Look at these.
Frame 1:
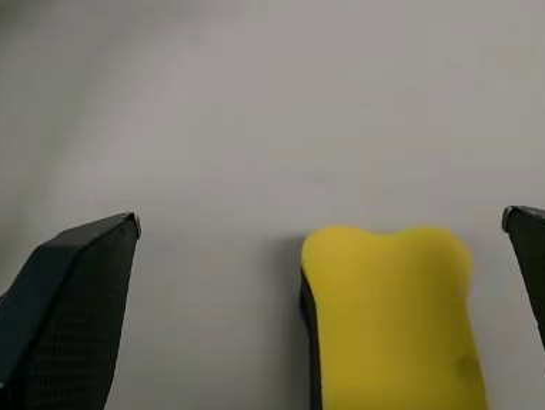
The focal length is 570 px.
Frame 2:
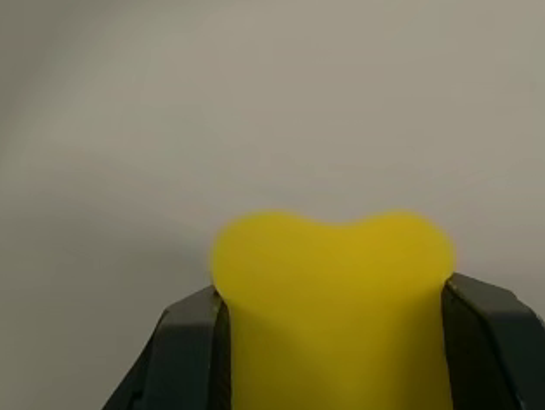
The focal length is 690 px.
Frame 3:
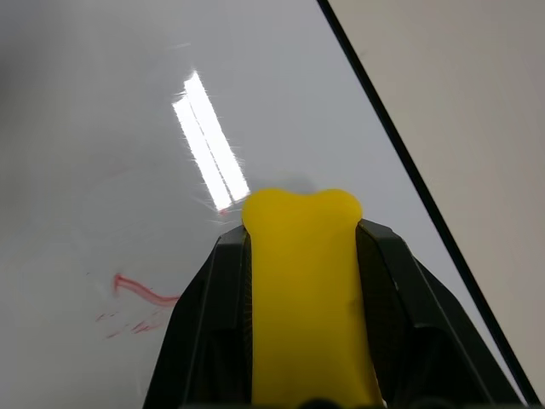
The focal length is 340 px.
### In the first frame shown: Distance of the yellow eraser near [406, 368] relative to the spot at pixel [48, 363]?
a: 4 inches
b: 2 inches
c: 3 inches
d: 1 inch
c

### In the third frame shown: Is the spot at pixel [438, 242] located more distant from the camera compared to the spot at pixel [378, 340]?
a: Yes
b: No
a

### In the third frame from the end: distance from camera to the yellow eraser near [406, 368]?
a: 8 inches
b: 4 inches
b

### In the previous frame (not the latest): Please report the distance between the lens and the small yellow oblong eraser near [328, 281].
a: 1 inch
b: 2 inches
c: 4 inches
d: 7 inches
c

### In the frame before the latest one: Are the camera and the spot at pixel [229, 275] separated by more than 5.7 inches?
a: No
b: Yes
a

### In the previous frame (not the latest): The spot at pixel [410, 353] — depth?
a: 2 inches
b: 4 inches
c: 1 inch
b

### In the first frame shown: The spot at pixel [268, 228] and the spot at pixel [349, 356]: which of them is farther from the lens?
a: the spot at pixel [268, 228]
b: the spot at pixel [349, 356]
a

